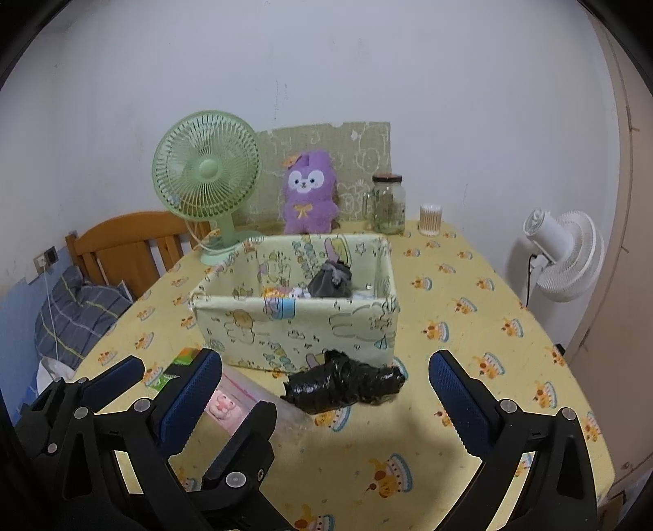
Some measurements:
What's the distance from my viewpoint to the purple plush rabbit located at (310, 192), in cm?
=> about 56.5 centimeters
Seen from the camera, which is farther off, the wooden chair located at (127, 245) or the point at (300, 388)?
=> the wooden chair located at (127, 245)
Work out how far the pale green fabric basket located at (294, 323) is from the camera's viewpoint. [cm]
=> about 21.1 centimeters
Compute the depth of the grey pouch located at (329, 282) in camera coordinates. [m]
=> about 0.300 meters
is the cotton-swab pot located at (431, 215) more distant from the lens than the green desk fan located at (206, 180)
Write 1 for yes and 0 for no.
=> 1
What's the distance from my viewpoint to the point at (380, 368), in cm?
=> about 20.2 centimeters
